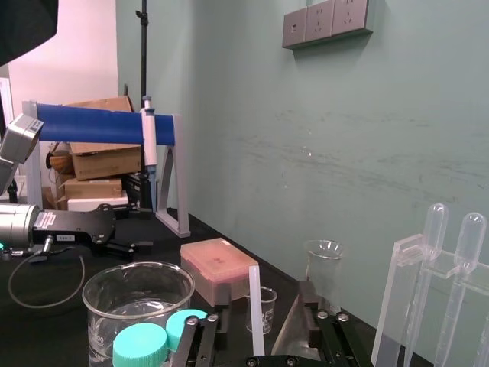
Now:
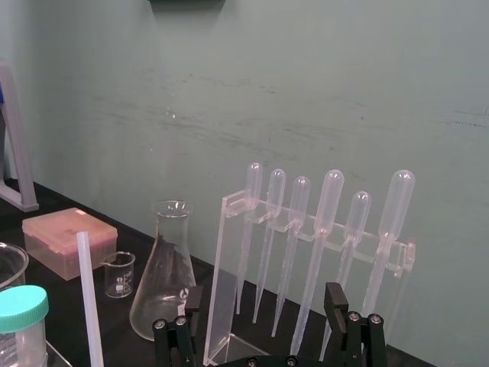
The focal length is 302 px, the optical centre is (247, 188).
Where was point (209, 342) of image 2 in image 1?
out of view
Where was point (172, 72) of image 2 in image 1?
[310, 111]
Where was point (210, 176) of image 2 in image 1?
[346, 215]
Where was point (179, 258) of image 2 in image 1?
[327, 305]
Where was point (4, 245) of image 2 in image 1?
[178, 268]
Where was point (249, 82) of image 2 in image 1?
[396, 116]
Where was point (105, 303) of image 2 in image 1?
[245, 336]
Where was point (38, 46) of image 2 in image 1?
[197, 99]
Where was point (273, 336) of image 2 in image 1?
out of view
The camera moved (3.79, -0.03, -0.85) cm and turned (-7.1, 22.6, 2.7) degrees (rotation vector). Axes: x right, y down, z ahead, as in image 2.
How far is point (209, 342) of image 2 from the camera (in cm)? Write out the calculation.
Match in image 1: out of view, so can't triangulate
Estimated depth ≈ 31.2 cm
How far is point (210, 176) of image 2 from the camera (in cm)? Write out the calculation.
Match in image 1: (346, 215)
Lens distortion: small
With the camera's turn undone = (346, 215) rotated by (7.1, -22.6, -2.7) degrees = (224, 175)
Shift in x = 224 - 210 = 14 px
Pixels from centre = 224 - 247 = -23 px
Depth = (focal length * move right - pixels from centre * move ahead) / shift = (302 * 3.79 - (-23) * (-0.85)) / 14 = (1144.58 - 19.55) / 14 = 1125.03 / 14 = 80.4 cm
